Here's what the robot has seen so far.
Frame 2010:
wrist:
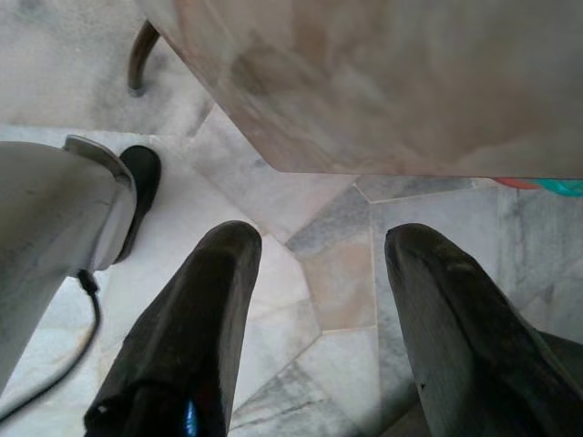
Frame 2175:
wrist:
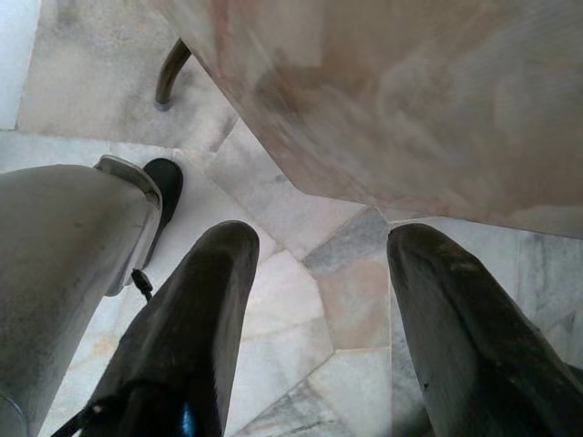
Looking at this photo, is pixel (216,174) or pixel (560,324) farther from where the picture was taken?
pixel (560,324)
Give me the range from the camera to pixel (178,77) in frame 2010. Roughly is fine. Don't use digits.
five hundred sixty-one millimetres
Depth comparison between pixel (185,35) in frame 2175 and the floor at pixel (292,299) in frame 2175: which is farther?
the floor at pixel (292,299) in frame 2175
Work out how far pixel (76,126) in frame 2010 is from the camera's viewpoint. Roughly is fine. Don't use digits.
five hundred forty millimetres
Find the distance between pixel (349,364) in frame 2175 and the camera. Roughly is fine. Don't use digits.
seven hundred ten millimetres
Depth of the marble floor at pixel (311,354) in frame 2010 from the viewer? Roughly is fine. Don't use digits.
seven hundred nine millimetres
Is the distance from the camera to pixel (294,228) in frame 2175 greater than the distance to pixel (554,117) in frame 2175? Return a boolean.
true
